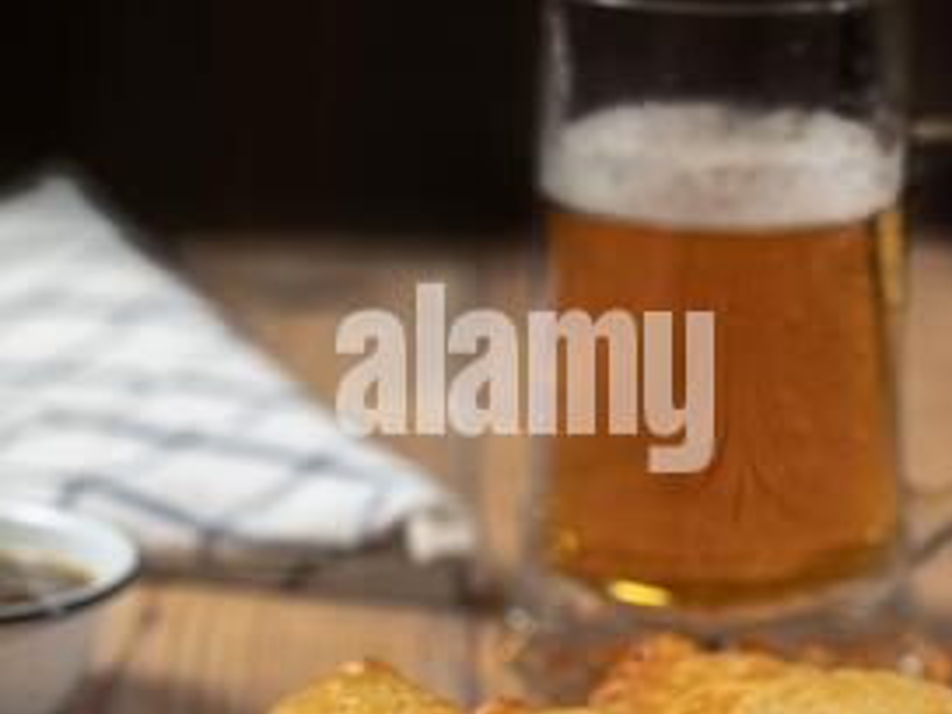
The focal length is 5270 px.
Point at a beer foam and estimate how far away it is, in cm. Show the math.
Pixel: (719, 166)
Edge pixels: (544, 162), (901, 173)
Size in the image = √((901 − 544)² + (173 − 162)²) = 357 px
Physical size ≈ 8.6 cm
Depth = focal length × physical size / size in the image = 5270 × 8.6 / 357 = 127.0 cm
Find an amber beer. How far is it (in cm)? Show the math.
Pixel: (771, 351)
Edge pixels: (729, 113), (740, 603)
Size in the image = √((740 − 729)² + (603 − 113)²) = 490 px
Physical size ≈ 11.9 cm
Depth = focal length × physical size / size in the image = 5270 × 11.9 / 490 = 128.0 cm
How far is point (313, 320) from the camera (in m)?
1.678
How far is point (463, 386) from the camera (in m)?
1.566
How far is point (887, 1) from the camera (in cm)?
128.6
